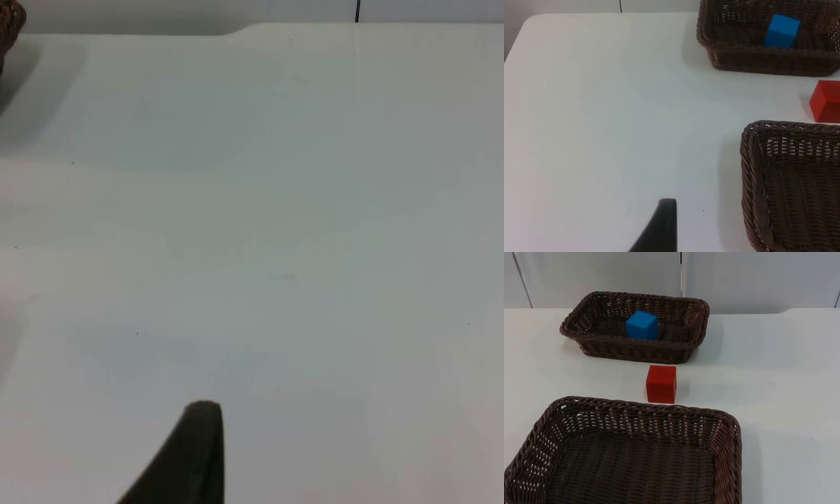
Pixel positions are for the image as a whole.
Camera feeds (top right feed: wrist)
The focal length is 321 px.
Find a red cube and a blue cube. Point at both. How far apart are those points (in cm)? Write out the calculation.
Red cube: pixel (825, 101), depth: about 49.8 cm
Blue cube: pixel (782, 32), depth: about 57.6 cm
Difference across the image: about 13.6 cm
Depth difference = 57.6 - 49.8 = 7.8 cm
Straight-line distance = sqrt(difference across the image^2 + depth difference^2) = sqrt(13.6^2 + 7.8^2) = 15.7 cm
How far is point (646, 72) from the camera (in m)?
0.609
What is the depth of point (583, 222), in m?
0.413
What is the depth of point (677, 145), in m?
0.495
